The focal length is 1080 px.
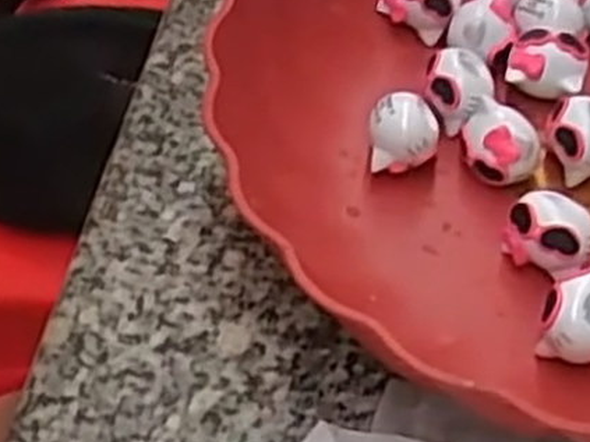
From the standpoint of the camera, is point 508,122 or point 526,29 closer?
point 508,122

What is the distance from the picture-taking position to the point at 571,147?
328 millimetres

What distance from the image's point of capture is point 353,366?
29.6 cm

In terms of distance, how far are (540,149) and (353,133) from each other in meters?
0.060

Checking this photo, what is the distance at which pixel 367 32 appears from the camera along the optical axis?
381mm

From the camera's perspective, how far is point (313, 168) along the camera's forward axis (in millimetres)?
338

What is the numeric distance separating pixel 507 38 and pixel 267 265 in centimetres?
11.6

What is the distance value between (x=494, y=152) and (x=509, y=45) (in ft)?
0.171

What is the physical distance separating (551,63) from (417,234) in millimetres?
76

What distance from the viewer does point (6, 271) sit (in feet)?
2.166

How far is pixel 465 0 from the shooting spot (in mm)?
373

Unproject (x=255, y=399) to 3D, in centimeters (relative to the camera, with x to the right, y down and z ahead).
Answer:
(-1.0, 4.8, 29.2)

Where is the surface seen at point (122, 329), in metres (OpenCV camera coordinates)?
(-0.048, 0.030, 0.308)

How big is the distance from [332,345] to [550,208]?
72 millimetres

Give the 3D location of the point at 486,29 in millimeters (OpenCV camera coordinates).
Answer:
(64, -64, 357)

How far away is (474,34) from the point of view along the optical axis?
1.171 feet

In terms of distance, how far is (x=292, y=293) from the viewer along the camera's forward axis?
0.313 meters

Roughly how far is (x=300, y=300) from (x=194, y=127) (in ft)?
0.255

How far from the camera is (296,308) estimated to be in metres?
0.310

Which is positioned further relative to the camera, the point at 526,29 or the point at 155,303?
the point at 526,29
